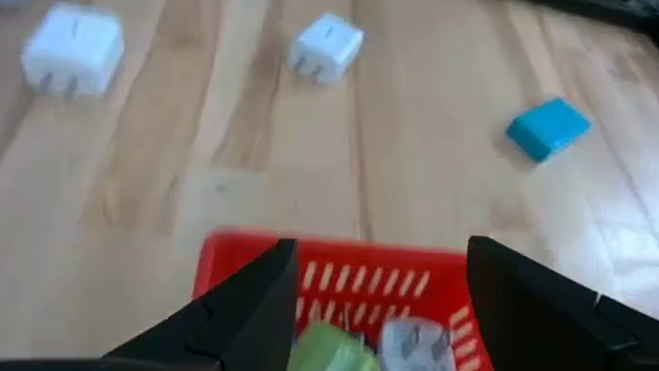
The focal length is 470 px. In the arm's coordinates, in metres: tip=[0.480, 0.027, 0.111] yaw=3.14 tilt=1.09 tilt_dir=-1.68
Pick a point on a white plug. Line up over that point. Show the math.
White plug: at (417, 357)
Spot straight below the gripper: (344, 356)
Gap right in the picture ≈ 0.033 m
Gap up in the picture ≈ 0.011 m
Picture right, in the arm's axes = (cos(yaw), sin(yaw)) = (cos(3.14), sin(3.14)) = (-1.000, 0.002)
Picture up, in the arm's axes = (-sin(yaw), cos(yaw)) = (-0.002, -1.000)
Move = gap right × picture right + gap up × picture up = 0.033 × (-1.000, 0.002) + 0.011 × (-0.002, -1.000) = (-0.033, -0.011) m
New position = tip + move = (0.480, 0.027) + (-0.033, -0.011) = (0.447, 0.016) m
Length of the move = √((-0.033)² + (-0.011)²) = 0.035 m
Lined up before the move (within 0.02 m)? 0.035 ≥ 0.02, so no
